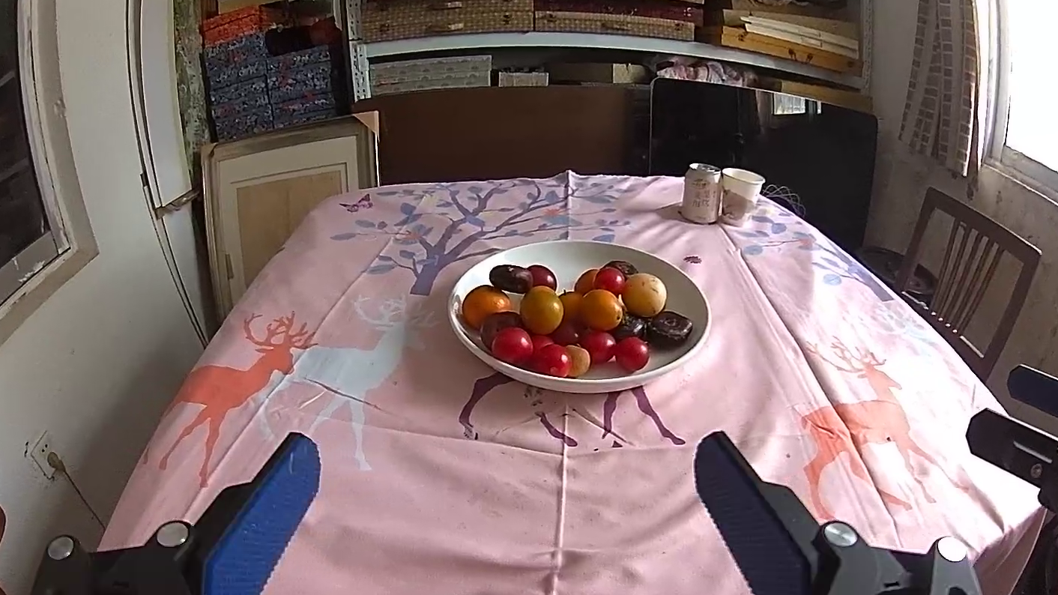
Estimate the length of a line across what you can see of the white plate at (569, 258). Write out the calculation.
True size ≈ 25.4 cm
Opposite edges: (449, 316), (709, 316)
Size in pixels = 709 − 449 = 260 px
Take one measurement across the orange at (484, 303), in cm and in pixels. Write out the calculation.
True size ≈ 4.4 cm
Opposite edges: (462, 317), (502, 293)
Size in pixels = √((502 − 462)² + (317 − 293)²) = 47 px
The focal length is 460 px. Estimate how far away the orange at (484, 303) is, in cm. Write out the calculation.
Depth = focal length × true size ÷ size in pixels = 460 × 4.4 ÷ 47 = 43.1 cm
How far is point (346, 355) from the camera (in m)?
0.427
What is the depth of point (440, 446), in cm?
33.7
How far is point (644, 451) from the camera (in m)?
0.327
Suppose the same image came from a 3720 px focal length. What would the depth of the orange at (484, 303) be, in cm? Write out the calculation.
Depth = focal length × true size ÷ size in pixels = 3720 × 4.4 ÷ 47 = 348.3 cm
